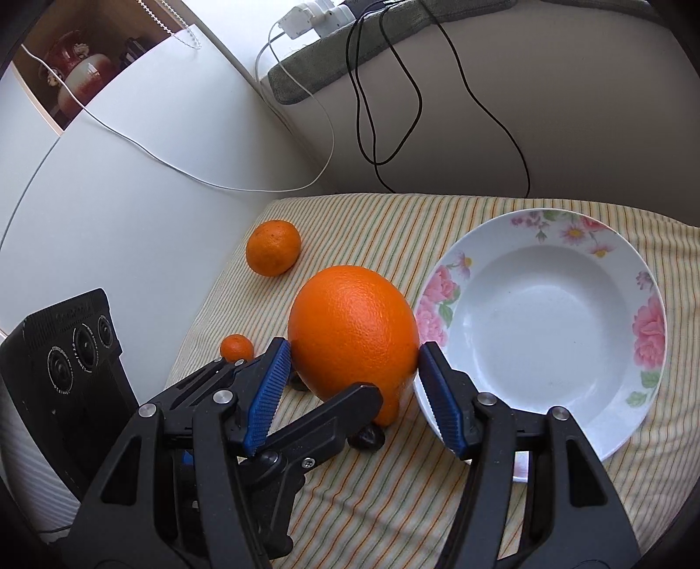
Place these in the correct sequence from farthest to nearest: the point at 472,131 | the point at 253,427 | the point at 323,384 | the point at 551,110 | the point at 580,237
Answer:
the point at 472,131, the point at 551,110, the point at 580,237, the point at 323,384, the point at 253,427

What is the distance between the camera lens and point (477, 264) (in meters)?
0.179

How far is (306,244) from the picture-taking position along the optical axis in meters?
0.337

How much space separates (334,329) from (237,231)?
0.410m

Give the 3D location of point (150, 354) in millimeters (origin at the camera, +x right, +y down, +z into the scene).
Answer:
(-341, 130, 347)

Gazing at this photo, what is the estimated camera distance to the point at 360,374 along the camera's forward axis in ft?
0.339

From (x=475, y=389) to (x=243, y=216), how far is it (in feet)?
1.541

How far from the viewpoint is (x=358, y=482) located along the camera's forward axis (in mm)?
153

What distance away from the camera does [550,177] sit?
29.7 centimetres

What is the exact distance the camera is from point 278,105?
422 millimetres

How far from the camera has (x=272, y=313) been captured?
0.300 meters

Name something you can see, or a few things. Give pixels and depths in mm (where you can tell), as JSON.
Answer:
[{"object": "striped cloth", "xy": [380, 228], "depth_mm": 279}, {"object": "white floral plate", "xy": [647, 315]}]

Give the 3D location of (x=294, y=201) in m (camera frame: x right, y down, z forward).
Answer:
(-0.092, -0.123, 0.414)

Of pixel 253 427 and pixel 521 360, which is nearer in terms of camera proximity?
pixel 253 427

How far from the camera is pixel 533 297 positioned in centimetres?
16.0

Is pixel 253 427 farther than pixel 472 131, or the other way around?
pixel 472 131

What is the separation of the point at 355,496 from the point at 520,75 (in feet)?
1.438

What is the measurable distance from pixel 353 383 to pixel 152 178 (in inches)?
16.86
